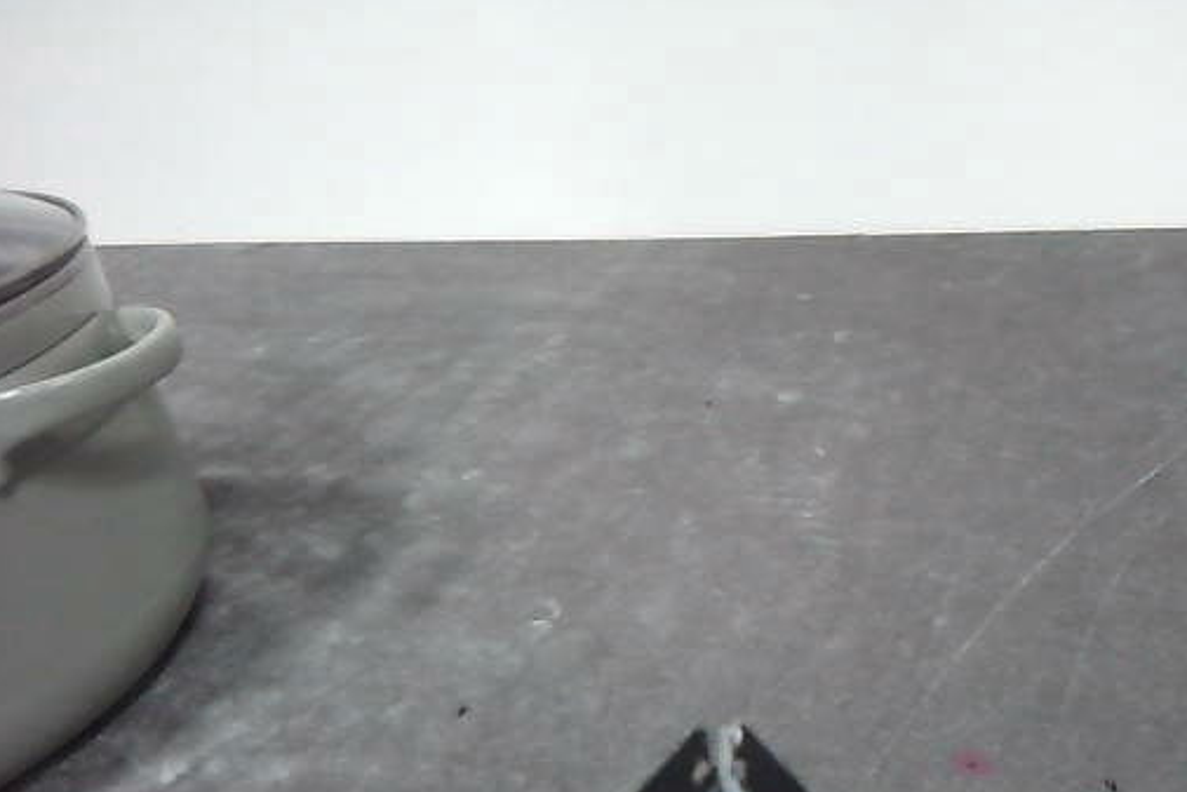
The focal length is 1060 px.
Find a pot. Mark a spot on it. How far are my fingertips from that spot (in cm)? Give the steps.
Where the fingertips would meet: pixel (720, 755), depth ≈ 13.4 cm
Pot: pixel (45, 508), depth ≈ 29.4 cm
Ahead = object depth - fingertip depth = 29.4 - 13.4 = 16.0 cm
Right of the fingertips ≈ -18.6 cm
Down from the fingertips ≈ -3.8 cm
Straight-line distance = √(ahead² + right² + down²) = √(16.0² + (-18.6)² + (-3.8)²) = 24.8 cm
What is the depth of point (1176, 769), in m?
0.29
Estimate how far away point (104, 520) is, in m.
0.32
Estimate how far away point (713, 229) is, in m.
0.78
